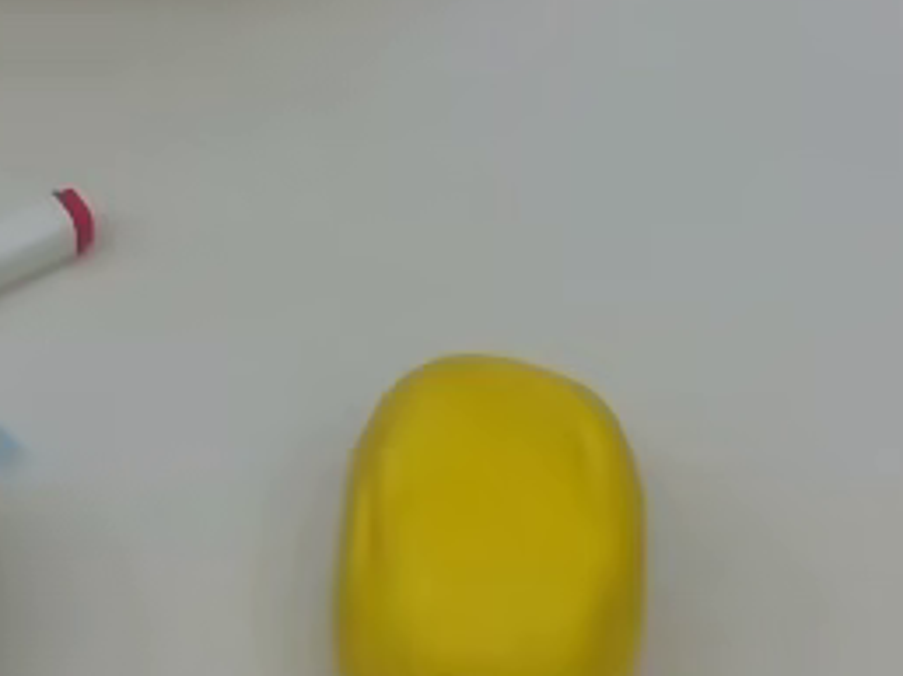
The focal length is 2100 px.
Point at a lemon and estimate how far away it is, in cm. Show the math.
Pixel: (495, 537)
Edge pixels: (341, 583), (642, 583)
Span in the image = 642 - 341 = 301 px
Physical span: about 5.5 cm
Distance from the camera = focal length * physical span / span in the image = 2100 * 5.5 / 301 = 38.4 cm
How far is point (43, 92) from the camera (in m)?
0.513
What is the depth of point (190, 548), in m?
0.433
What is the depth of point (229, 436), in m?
0.452
